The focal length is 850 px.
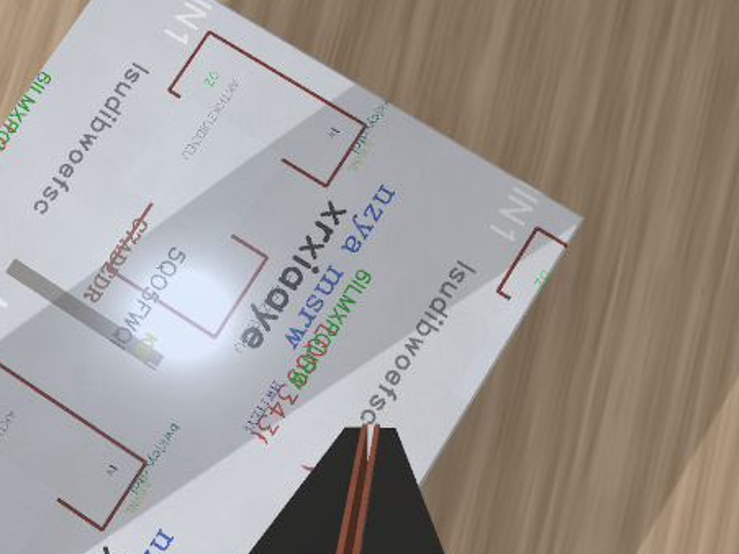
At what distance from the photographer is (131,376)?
25.5 cm

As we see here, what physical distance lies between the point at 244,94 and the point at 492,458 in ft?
0.50

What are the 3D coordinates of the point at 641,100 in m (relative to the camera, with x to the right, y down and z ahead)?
(0.103, -0.067, 0.315)

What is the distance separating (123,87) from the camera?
268 millimetres

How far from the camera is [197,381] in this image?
25.2 centimetres

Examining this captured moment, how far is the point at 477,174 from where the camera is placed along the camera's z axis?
0.25 m

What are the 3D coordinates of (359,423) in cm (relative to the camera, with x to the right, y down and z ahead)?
(-0.3, 4.2, 24.6)

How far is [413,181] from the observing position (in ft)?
0.83

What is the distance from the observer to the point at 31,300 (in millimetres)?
261

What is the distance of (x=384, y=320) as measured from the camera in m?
0.25

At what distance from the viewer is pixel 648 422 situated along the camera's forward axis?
0.30 metres
